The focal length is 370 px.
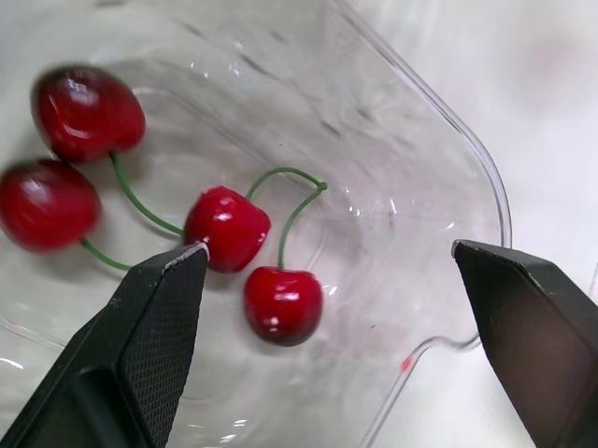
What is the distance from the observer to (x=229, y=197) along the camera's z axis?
0.448 ft

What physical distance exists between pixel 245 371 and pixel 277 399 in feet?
0.061

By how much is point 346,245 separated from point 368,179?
1.25 inches

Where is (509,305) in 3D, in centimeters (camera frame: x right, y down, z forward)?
(4.3, 1.6, 7.4)

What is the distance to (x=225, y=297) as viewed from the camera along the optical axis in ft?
0.488

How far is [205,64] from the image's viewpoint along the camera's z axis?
0.140m

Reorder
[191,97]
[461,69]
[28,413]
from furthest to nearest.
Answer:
[461,69], [191,97], [28,413]

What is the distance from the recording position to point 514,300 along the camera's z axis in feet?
0.239

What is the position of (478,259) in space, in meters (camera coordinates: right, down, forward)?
(0.043, 0.008, 0.087)

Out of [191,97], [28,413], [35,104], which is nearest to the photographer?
[28,413]

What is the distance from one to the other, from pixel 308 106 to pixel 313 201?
0.130 feet

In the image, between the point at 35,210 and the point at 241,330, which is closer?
the point at 35,210

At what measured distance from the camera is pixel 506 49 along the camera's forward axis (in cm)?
18.7

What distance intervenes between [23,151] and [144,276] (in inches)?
3.29

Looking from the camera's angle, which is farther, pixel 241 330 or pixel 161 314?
pixel 241 330

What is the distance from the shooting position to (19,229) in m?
0.114

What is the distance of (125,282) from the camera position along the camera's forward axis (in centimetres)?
7.0

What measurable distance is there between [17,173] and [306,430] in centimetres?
14.5

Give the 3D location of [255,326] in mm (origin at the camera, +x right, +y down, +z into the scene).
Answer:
(-18, 41, 151)

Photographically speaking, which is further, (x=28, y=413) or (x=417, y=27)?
(x=417, y=27)

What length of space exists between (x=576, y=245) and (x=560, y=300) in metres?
0.190

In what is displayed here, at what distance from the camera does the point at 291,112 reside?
152mm

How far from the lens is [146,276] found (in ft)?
0.234
